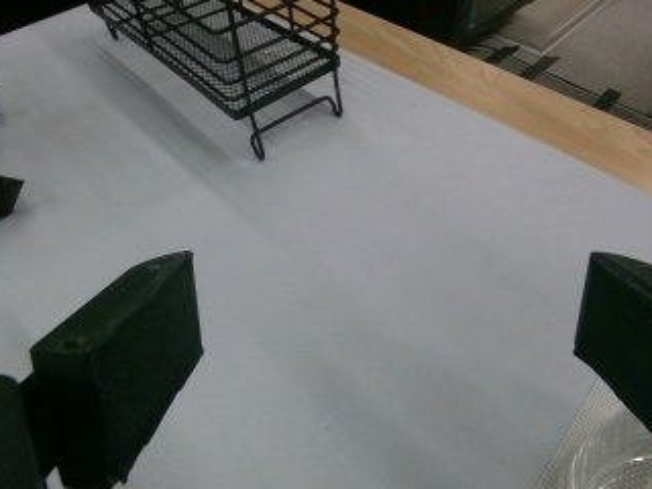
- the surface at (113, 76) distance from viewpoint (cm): 33.6
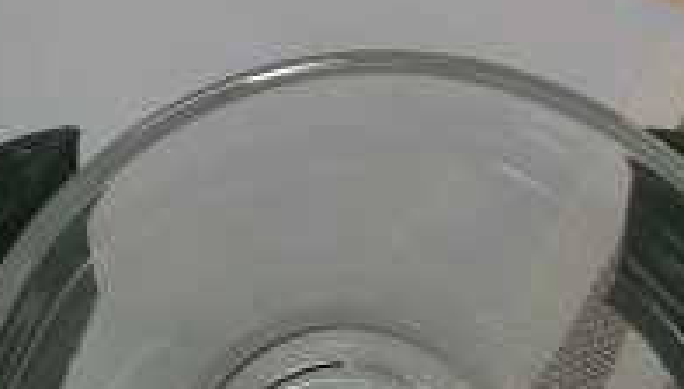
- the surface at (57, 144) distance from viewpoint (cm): 8.5
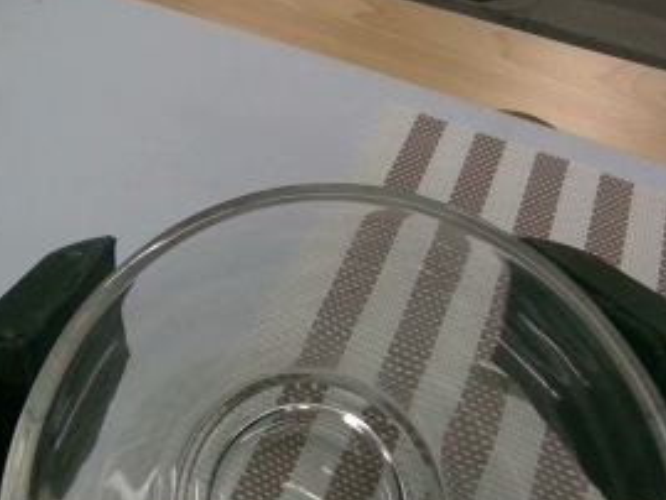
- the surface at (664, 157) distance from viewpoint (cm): 23.7
